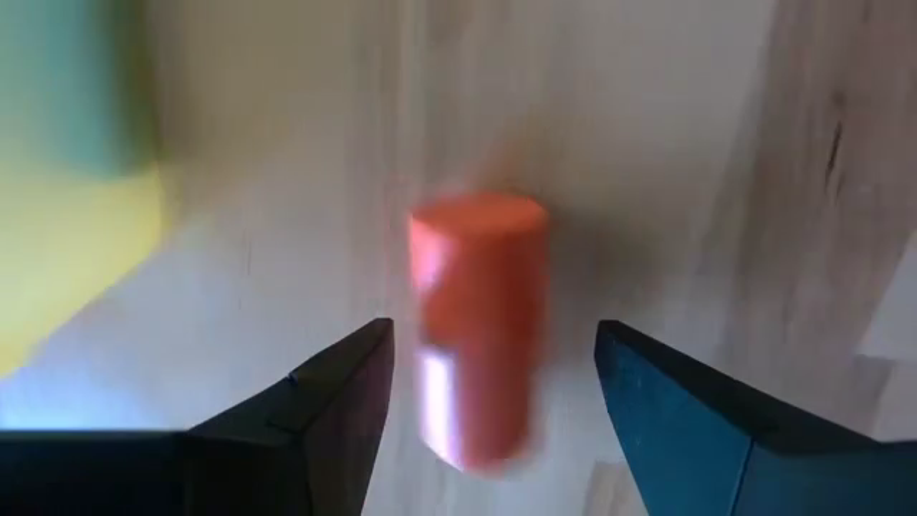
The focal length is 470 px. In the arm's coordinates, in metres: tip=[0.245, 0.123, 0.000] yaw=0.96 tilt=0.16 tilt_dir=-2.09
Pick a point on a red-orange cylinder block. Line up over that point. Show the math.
Red-orange cylinder block: pixel (479, 231)
Spot straight below the gripper: (505, 343)
Offset right in the picture ≈ -0.005 m
Offset up in the picture ≈ 0.030 m
Picture right, in the arm's axes = (cos(yaw), sin(yaw)) = (cos(0.96), sin(0.96)) = (0.574, 0.819)
Picture up, in the arm's axes = (-sin(yaw), cos(yaw)) = (-0.819, 0.574)
Move = offset right × picture right + offset up × picture up = -0.005 × (0.574, 0.819) + 0.030 × (-0.819, 0.574) = (-0.027, 0.013) m
Target = tip + move = (0.245, 0.123) + (-0.027, 0.013) = (0.218, 0.136) m
Distance to move = √((-0.027)² + 0.013²) = 0.030 m
Lined up before moving (within 0.02 m)? 0.030 ≥ 0.02, so no
